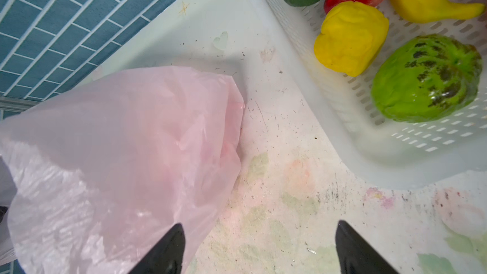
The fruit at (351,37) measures 2.5 inches across.
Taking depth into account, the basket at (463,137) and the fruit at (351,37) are 4.5 inches apart.
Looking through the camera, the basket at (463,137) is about 5.0 inches away.
